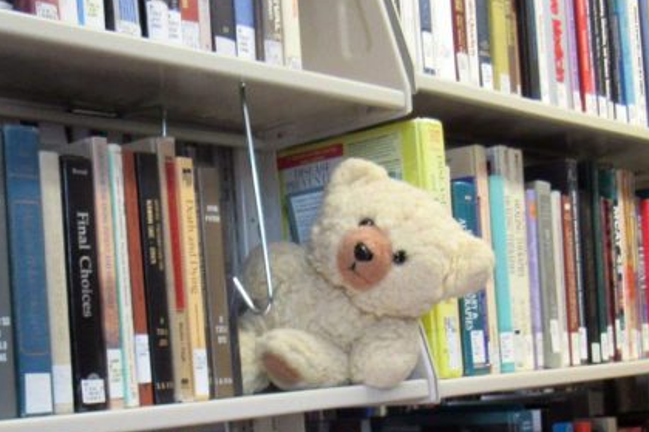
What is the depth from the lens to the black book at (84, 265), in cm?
94.0
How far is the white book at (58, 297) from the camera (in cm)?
91.9
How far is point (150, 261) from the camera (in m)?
1.004
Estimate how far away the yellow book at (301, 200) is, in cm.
129.6
